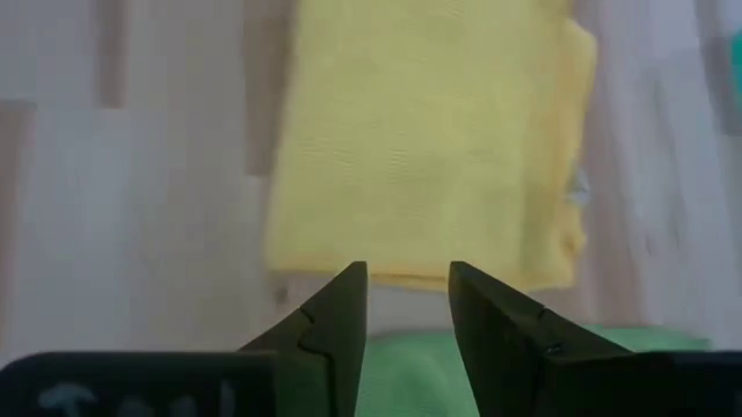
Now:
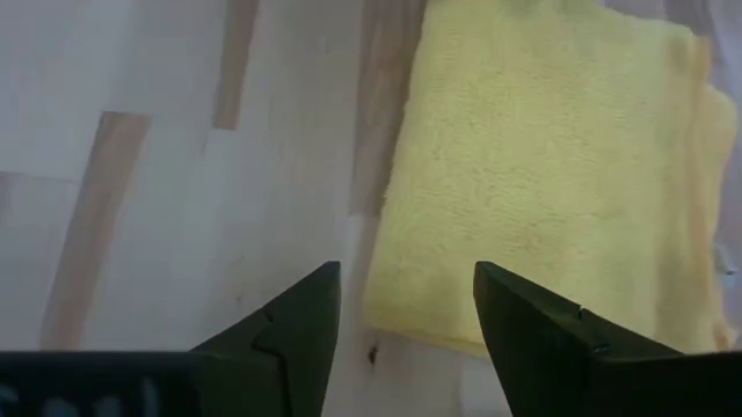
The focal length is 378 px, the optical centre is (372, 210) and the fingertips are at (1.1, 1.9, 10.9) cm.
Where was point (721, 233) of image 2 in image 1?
[583, 157]
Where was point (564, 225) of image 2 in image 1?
[443, 164]
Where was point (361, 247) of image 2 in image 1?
[262, 202]
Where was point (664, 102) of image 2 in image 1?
[529, 43]
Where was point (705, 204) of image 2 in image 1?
[565, 135]
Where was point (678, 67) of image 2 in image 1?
[543, 7]
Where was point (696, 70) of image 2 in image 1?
[560, 6]
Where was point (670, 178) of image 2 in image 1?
[535, 114]
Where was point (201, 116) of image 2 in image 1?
[86, 97]
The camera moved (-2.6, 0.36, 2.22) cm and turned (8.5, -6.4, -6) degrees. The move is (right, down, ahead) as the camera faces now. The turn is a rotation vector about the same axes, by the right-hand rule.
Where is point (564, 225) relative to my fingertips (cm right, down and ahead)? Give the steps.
Same point in image 1: (443, 164)
Lens distortion: small
Without the rotation = (443, 164) rotated by (-8.5, 6.4, 6) degrees = (489, 230)
Disparity in x = 489 - 564 = -75 px
Pixels from centre = 489 - 372 = 117 px
Depth = (focal length × move right - pixels from centre × move ahead) / disparity = (378 × (-2.6) - 117 × 2.22) / (-75) = (-982.8 - 259.74) / (-75) = -1242.54 / (-75) = 16.6 cm
Right of the camera = (x - centre x) × depth / focal length = (564 - 372) × 16.6 / 378 = 8.4 cm
Down from the camera = (y - centre y) × depth / focal length = (225 - 210) × 16.6 / 378 = 0.7 cm
Offset = (right, down, depth) - fingertips = (8.4, 0.7, 16.6) - (1.1, 1.9, 10.9) = (7.3, -1.2, 5.7) cm
Would the fingertips close on that exact spot? no
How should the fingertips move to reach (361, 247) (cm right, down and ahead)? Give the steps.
Same point in image 1: (262, 202)
Lens distortion: small
Without the rotation = (262, 202) rotated by (-8.5, 6.4, 6) degrees = (305, 249)
Disparity in x = 305 - 361 = -56 px
Pixels from centre = 305 - 372 = -67 px
Depth = (focal length × move right - pixels from centre × move ahead) / disparity = (378 × (-2.6) - (-67) × 2.22) / (-56) = (-982.8 - (-148.74)) / (-56) = -834.06 / (-56) = 14.9 cm
Right of the camera = (x - centre x) × depth / focal length = (361 - 372) × 14.9 / 378 = -0.4 cm
Down from the camera = (y - centre y) × depth / focal length = (247 - 210) × 14.9 / 378 = 1.5 cm
Offset = (right, down, depth) - fingertips = (-0.4, 1.5, 14.9) - (1.1, 1.9, 10.9) = (-1.5, -0.4, 4.0) cm
Would the fingertips close on that exact spot? no
